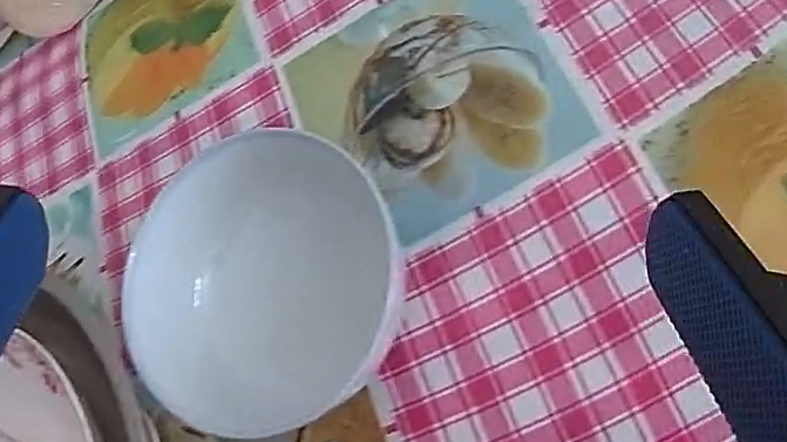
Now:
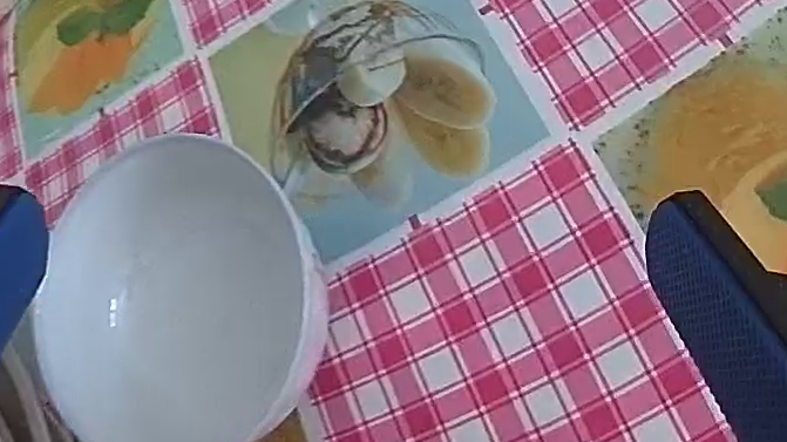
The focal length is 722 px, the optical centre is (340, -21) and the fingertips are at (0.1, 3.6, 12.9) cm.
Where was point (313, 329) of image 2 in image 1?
[394, 307]
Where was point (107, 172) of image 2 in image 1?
[194, 167]
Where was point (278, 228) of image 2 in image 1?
[362, 213]
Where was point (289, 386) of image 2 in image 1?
[368, 360]
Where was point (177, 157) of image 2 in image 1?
[267, 150]
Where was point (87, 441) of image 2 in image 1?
[173, 413]
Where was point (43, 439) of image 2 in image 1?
[133, 412]
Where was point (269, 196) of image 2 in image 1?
[356, 184]
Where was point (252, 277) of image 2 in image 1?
[334, 259]
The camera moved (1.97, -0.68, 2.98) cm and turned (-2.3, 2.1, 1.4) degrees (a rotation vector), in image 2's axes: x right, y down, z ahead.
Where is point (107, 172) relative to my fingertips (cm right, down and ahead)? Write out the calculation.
In image 1: (194, 167)
Lens distortion: too large to triangulate
Estimated depth ~ 24.6 cm
Right of the camera ~ -8.5 cm
Down from the camera ~ 7.0 cm
From the fingertips = (right, down, depth) - fingertips = (-8.5, 7.0, 24.6) - (0.1, 3.6, 12.9) = (-8.6, 3.4, 11.7) cm
Between the fingers? no
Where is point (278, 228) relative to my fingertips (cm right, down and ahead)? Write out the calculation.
In image 1: (362, 213)
Lens distortion: small
Corrected for the turn = (362, 213) rotated by (2.3, -2.1, -1.4) degrees = (341, 181)
Parallax in x = 341 - 278 = 63 px
Pixels from centre = 341 - 340 = 1 px
Depth = (focal length * move right - pixels from centre * move ahead) / parallax = (722 * 1.97 - 1 * 2.98) / 63 = (1422.34 - 2.98) / 63 = 1419.36 / 63 = 22.5 cm
Right of the camera ~ -2.0 cm
Down from the camera ~ 8.1 cm
From the fingertips = (right, down, depth) - fingertips = (-2.0, 8.1, 22.5) - (0.1, 3.6, 12.9) = (-2.1, 4.5, 9.6) cm
Between the fingers? no
